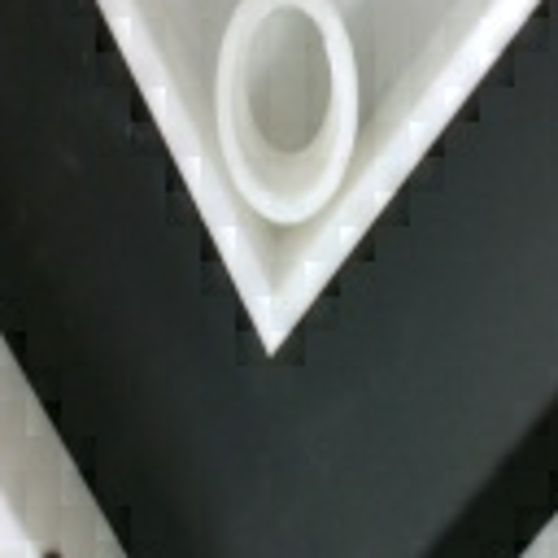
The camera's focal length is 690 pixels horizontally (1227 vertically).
So how far away from us is the spot at (x=442, y=15) in this picture? No need to be exact.
18 cm

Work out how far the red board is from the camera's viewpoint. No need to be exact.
no red board in view

